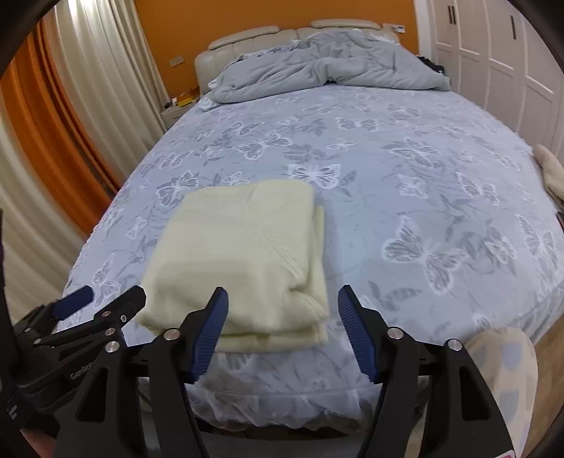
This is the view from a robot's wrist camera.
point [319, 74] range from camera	88.9 cm
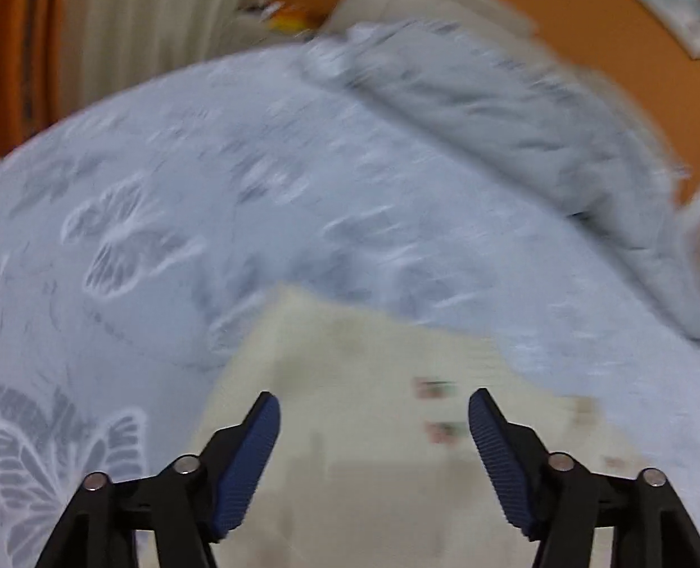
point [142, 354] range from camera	18.9 cm
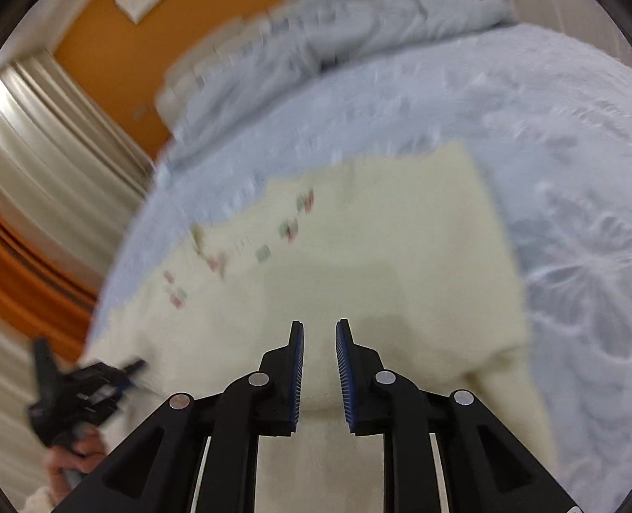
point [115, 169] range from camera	138.6 cm
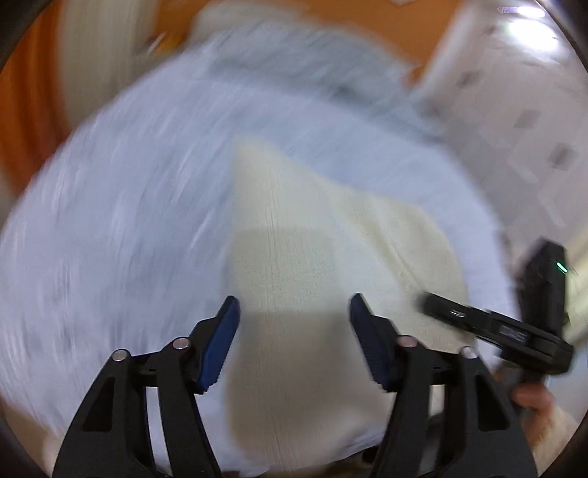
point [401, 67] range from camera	141.4 cm
